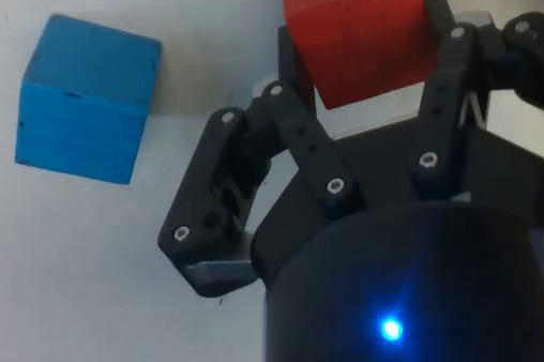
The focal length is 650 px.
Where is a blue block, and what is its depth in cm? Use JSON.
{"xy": [87, 93], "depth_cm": 26.0}
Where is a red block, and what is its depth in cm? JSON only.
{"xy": [353, 2], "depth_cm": 22.1}
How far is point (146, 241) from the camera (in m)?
0.400
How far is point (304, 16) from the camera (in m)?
0.226
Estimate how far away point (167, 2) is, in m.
0.286
